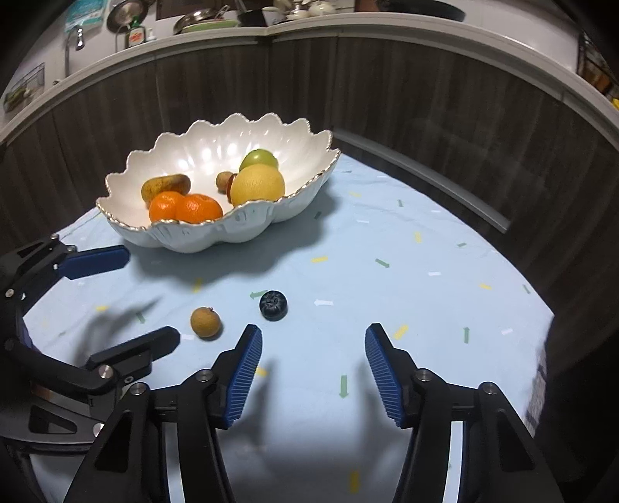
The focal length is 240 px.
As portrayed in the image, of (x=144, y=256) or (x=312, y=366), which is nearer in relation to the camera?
(x=312, y=366)

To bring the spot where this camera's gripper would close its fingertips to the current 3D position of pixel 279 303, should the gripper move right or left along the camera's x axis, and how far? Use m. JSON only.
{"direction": "left", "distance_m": 0.026}

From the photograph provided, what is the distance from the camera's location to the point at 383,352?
90 mm

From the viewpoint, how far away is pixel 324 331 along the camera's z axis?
17.0cm

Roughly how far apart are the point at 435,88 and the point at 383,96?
0.15 metres

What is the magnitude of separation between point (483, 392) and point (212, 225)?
182mm

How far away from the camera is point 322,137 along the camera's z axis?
0.27 metres

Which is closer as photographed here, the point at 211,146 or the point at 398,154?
the point at 211,146

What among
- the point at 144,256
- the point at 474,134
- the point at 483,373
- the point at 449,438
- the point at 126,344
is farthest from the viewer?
the point at 474,134

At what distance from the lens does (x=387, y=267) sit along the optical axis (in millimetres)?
213

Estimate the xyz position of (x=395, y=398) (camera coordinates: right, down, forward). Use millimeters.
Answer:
(28, 45, 69)

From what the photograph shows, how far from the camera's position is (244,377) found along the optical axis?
0.08 metres

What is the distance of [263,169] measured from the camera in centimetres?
21.2

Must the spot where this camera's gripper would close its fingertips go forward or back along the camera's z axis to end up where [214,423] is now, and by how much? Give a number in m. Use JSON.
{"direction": "back", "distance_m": 0.070}

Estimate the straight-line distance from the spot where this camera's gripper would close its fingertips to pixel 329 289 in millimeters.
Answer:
69

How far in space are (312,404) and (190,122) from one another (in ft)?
3.09

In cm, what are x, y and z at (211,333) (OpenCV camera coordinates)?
(-7.2, 4.7, 15.4)

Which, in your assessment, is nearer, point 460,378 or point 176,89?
point 460,378

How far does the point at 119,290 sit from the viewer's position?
0.18m

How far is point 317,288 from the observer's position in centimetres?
19.6

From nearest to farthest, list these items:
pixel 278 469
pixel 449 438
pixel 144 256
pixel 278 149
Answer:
pixel 449 438 < pixel 278 469 < pixel 144 256 < pixel 278 149

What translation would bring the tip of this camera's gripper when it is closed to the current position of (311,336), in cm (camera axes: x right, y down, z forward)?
(-0.2, 1.4, 3.8)

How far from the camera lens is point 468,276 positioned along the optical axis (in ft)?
0.68

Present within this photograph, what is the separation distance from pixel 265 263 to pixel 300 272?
0.03 meters

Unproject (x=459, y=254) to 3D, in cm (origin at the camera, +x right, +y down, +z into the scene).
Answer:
(16.1, -1.3, 22.8)

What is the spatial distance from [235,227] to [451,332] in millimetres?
190

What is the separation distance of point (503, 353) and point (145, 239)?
322 mm
